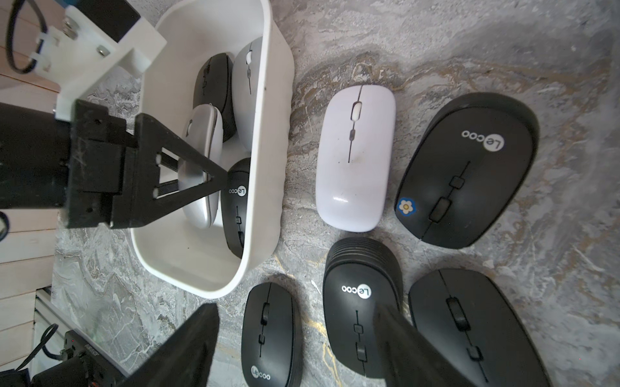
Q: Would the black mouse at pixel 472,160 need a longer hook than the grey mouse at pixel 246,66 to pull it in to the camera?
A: No
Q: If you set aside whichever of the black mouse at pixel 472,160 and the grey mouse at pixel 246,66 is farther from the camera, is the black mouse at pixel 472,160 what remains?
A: Yes
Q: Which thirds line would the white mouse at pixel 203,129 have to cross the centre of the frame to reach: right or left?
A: Right
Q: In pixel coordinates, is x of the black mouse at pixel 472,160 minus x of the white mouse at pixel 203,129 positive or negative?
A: Positive
